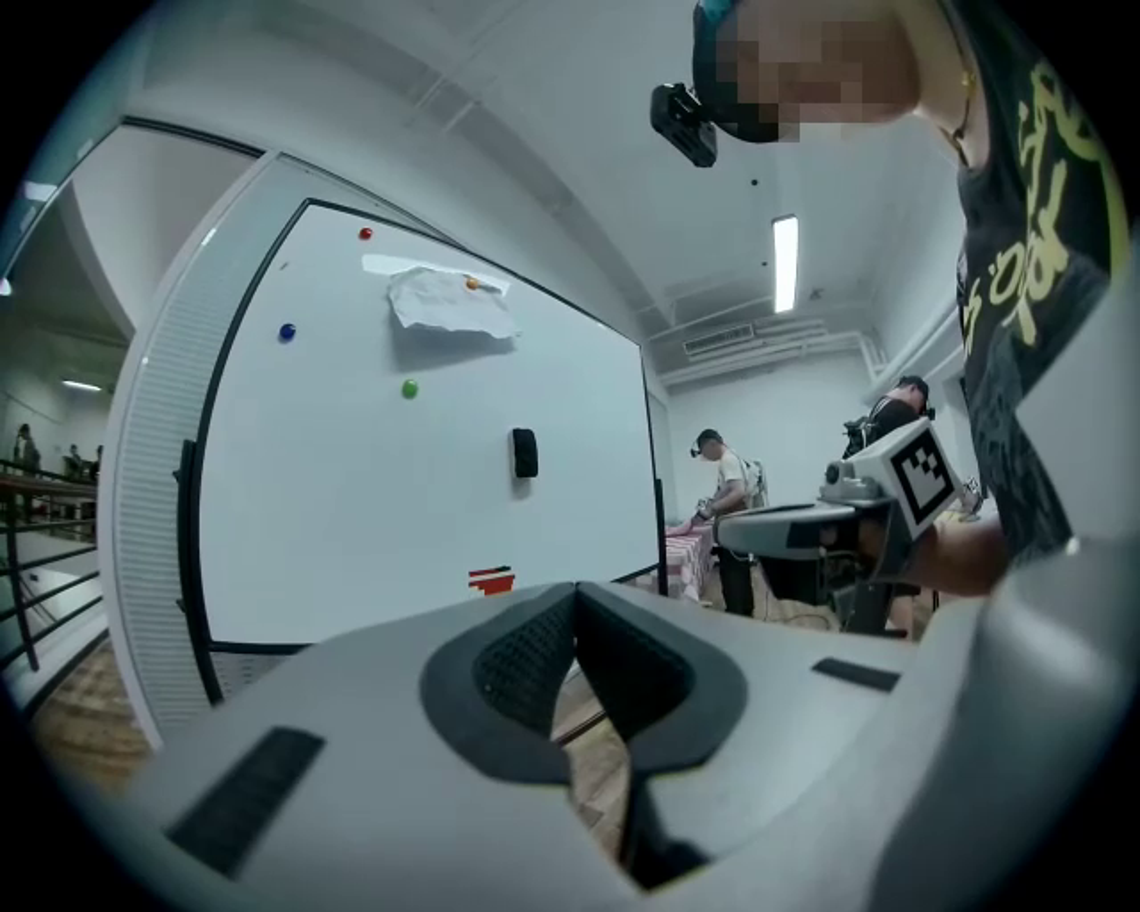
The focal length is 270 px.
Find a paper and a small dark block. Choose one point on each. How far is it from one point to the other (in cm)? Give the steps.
Paper: pixel (446, 298), depth ≈ 53.5 cm
Small dark block: pixel (526, 453), depth ≈ 57.5 cm
Offset across the image ≈ 40.5 cm
Depth offset = 57.5 - 53.5 = 4.0 cm
Straight-line distance = √(offset across the image² + depth offset²) = √(40.5² + 4.0²) = 40.7 cm
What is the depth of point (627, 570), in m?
0.779
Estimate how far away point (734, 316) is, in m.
3.585
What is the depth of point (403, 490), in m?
0.427
